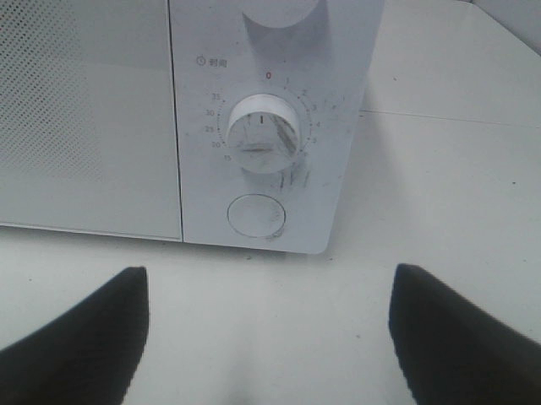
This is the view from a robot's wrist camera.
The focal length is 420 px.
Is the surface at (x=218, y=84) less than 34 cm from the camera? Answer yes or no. Yes
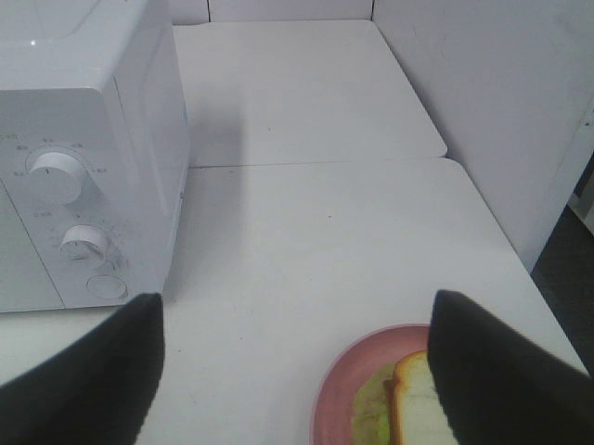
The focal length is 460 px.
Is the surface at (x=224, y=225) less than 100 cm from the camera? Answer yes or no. Yes
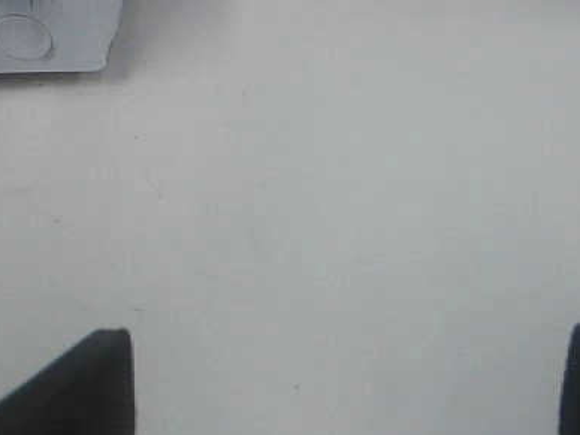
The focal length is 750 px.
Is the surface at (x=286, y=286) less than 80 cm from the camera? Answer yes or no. Yes
